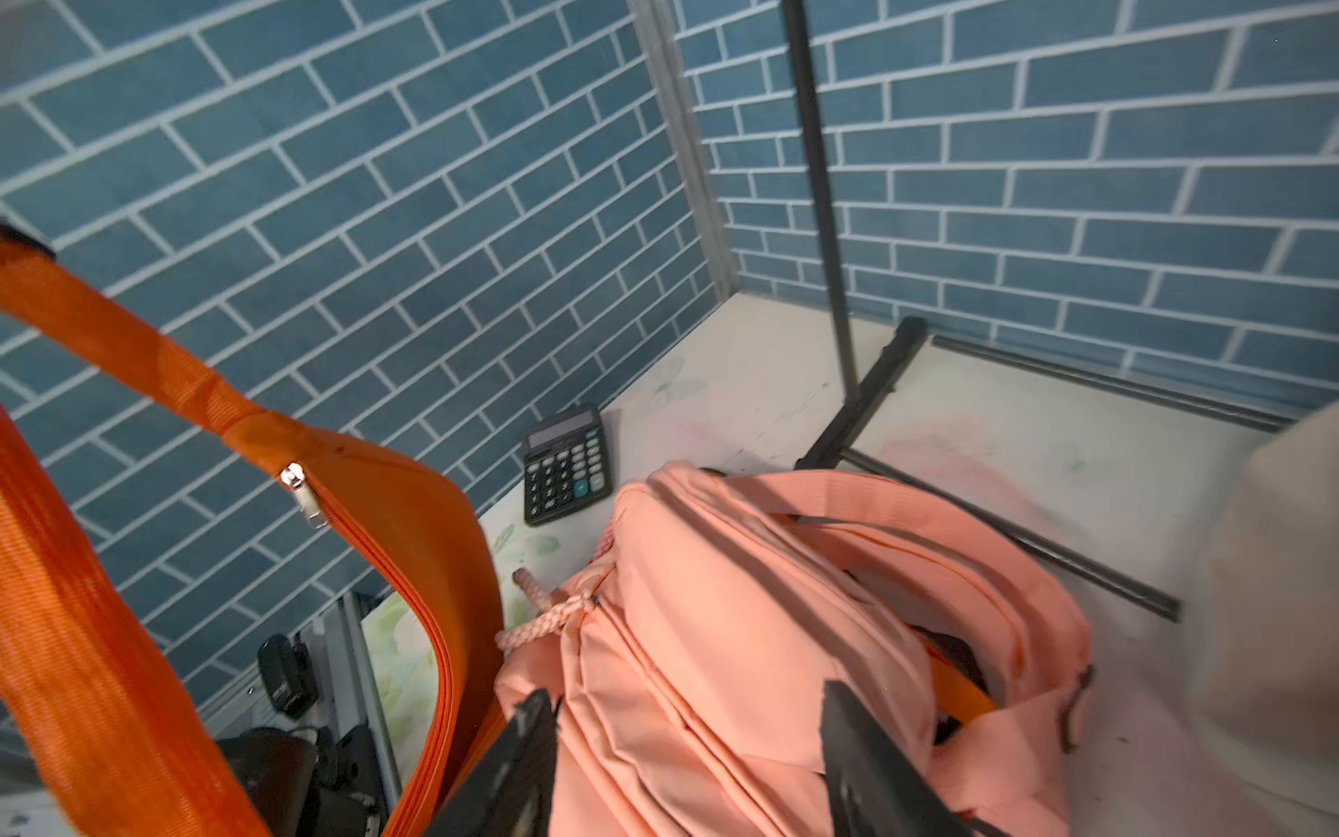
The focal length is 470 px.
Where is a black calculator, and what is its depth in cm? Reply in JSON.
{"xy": [569, 472], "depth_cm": 60.1}
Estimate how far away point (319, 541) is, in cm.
58.2
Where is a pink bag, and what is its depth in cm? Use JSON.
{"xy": [732, 602], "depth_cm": 27.2}
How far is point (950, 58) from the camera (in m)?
0.423
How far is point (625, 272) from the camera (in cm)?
72.7
